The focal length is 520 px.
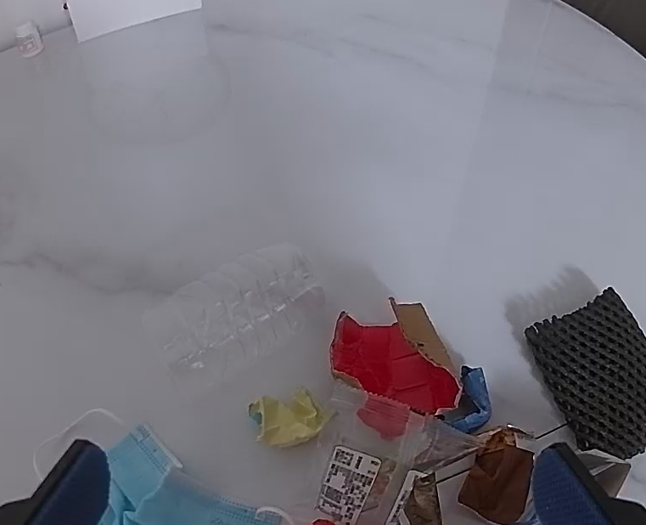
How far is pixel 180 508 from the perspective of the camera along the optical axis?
0.983 feet

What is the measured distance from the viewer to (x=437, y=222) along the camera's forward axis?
1.468ft

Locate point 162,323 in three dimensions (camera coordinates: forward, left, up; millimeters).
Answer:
(389, 124, -46)

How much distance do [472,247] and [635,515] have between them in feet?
1.22

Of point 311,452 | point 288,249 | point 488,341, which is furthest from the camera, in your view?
point 288,249

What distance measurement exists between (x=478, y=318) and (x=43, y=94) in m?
0.59

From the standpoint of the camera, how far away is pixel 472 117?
0.54 m

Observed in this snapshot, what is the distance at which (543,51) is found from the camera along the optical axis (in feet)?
2.07

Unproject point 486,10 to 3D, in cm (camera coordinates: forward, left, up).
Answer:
(69.7, -24.4, 38.5)

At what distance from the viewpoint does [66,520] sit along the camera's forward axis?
82 millimetres

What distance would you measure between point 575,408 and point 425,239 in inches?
7.33

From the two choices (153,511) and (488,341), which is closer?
(153,511)

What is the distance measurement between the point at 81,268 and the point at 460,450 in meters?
0.34

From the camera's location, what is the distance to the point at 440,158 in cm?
49.6

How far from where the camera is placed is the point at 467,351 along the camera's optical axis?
0.38 meters

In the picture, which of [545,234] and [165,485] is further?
[545,234]

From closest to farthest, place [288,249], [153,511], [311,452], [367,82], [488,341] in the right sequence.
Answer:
[153,511]
[311,452]
[488,341]
[288,249]
[367,82]

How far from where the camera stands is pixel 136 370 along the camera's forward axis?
36.7 cm

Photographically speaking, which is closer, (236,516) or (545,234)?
(236,516)

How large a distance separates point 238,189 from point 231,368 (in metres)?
0.18

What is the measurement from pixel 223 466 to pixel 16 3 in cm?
76.1

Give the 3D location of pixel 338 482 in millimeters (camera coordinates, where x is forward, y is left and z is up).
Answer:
(267, -8, -120)

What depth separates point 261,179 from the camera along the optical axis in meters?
0.48
